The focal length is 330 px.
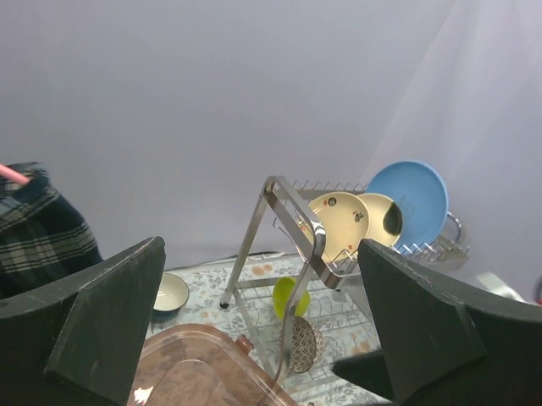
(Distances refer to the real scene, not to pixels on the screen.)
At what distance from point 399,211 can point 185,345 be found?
1.695 feet

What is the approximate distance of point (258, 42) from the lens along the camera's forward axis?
26.71 inches

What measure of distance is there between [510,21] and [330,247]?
61.6 centimetres

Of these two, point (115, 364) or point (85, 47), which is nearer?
point (115, 364)

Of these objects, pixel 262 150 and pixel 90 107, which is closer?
pixel 90 107

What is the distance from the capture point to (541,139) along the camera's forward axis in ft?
2.108

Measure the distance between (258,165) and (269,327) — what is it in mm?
418

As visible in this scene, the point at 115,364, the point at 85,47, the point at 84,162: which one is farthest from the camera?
the point at 84,162

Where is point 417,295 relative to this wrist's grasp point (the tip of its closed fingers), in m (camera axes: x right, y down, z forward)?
(0.045, 0.008, -0.055)

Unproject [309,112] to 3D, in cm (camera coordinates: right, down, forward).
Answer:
(11.3, -23.6, 83.3)

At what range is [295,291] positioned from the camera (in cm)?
57.0

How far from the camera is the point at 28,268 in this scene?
40.5 cm

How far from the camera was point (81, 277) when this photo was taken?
3.78 inches

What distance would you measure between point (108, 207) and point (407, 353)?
0.767m

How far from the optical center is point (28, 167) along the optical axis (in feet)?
1.213

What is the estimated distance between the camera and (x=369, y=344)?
90.2 cm

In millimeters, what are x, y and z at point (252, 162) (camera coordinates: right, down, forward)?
(-29, -111, 852)

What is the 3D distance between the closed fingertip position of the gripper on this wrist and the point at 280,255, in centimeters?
98.6

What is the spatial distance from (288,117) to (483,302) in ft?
2.549

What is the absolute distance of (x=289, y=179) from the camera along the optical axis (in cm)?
93.9

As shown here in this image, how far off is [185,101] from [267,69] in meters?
0.189

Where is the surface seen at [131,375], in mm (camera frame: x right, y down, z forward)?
(-47, 60, 116)

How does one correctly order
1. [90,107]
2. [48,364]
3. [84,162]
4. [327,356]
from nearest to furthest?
[48,364], [90,107], [84,162], [327,356]

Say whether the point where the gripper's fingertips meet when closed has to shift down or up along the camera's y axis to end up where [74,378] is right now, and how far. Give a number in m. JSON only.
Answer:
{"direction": "down", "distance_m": 0.024}

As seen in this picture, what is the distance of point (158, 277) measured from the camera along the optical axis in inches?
5.68

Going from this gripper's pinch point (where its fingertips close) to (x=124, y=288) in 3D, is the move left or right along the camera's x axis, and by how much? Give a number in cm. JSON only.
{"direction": "left", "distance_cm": 4.5}
